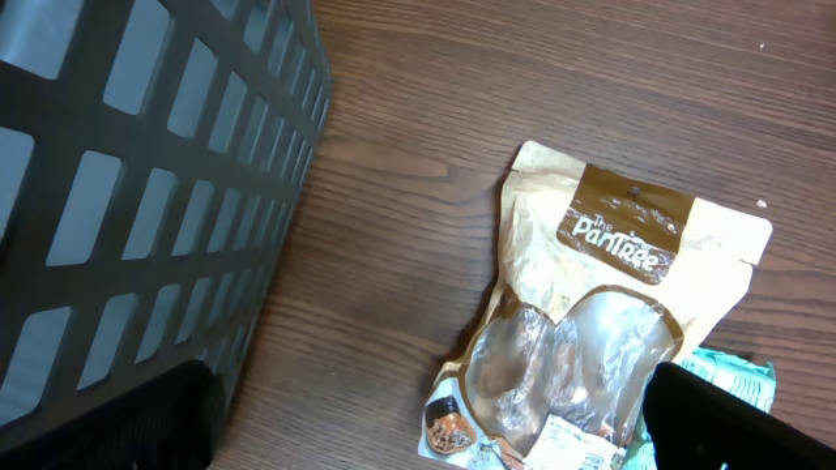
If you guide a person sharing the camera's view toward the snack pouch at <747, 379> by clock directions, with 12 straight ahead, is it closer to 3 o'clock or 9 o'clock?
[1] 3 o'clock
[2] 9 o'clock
[1] 3 o'clock
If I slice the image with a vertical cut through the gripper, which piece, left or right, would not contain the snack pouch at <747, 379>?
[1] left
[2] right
[1] left
